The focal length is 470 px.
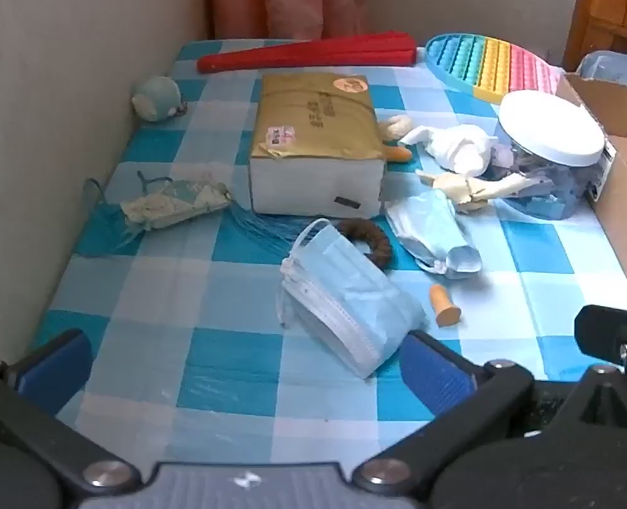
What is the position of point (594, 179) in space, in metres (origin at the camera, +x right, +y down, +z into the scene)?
(0.257, -0.062, 0.369)

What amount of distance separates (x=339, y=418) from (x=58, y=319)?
19.2cm

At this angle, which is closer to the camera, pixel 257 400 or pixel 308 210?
pixel 257 400

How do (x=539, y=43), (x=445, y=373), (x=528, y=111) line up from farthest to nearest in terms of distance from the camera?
(x=539, y=43)
(x=528, y=111)
(x=445, y=373)

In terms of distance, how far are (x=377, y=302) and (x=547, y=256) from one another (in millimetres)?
163

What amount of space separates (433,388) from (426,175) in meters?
0.285

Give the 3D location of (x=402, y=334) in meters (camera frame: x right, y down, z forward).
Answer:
(0.053, 0.047, 0.275)

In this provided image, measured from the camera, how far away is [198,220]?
352 millimetres

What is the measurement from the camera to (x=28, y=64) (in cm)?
23.6

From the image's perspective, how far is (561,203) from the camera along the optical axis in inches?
14.23

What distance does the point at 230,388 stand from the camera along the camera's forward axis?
0.848 feet

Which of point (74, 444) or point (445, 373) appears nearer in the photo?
point (74, 444)

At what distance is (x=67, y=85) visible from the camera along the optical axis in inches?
11.52

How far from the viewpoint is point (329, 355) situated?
27.8cm

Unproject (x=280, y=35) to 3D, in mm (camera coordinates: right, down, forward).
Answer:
(-43, -334, 670)

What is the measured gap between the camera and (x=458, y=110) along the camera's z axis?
0.489 metres

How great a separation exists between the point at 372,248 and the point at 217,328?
12.0cm

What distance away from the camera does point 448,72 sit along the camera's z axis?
0.532 metres

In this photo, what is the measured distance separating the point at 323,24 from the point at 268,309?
601 millimetres

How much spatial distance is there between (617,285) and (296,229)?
0.862 ft

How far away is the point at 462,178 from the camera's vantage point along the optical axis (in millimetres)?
351

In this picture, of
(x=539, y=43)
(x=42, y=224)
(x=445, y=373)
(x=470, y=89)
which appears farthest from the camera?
(x=539, y=43)

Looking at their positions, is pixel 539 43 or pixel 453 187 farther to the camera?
pixel 539 43
